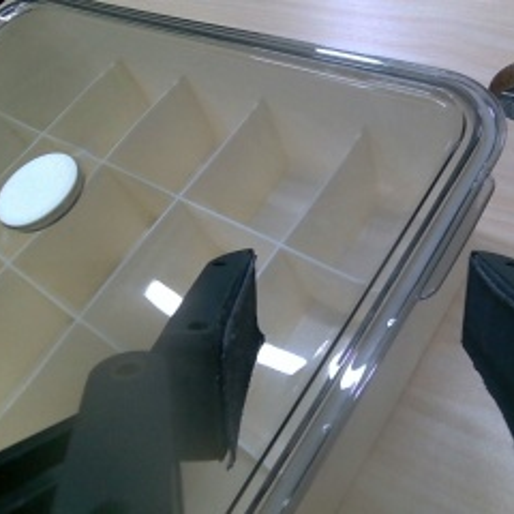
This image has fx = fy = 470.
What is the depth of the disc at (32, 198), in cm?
16.8
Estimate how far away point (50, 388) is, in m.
0.18
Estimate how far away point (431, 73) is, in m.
0.16
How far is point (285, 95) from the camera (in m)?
0.21
